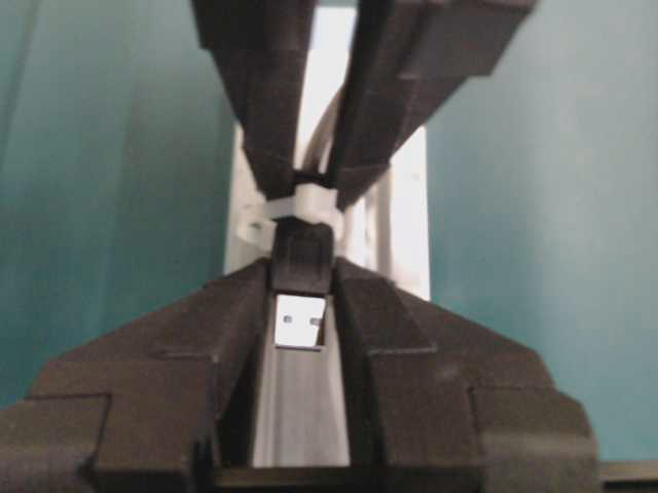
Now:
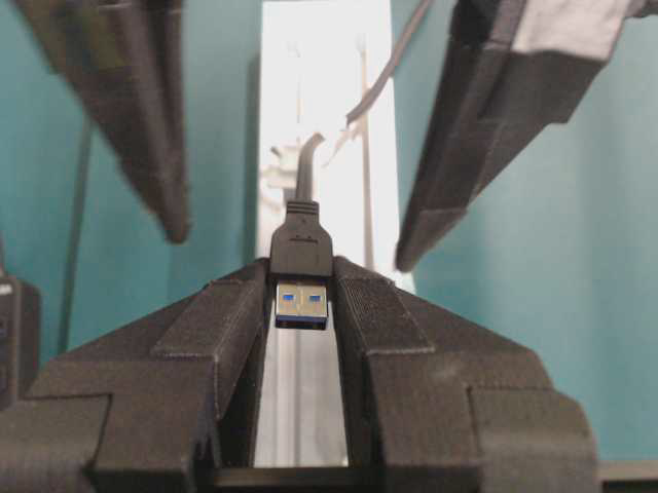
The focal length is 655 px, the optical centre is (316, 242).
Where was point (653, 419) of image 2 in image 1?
out of view
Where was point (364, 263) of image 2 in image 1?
hidden
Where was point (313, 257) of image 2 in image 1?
moved
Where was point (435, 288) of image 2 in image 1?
hidden
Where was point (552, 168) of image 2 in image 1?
[643, 247]
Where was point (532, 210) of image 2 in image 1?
[615, 306]
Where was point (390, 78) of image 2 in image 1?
hidden
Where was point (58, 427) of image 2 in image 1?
on the gripper
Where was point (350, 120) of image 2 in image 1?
hidden
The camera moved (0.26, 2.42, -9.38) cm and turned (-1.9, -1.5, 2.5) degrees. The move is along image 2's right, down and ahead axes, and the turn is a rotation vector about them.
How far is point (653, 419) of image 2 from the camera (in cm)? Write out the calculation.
Same point in image 1: out of view, so can't triangulate
Depth by eye ≈ 27.0 cm
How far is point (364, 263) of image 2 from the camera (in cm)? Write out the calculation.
Same point in image 1: hidden, so can't triangulate
Depth by eye ≈ 28.1 cm
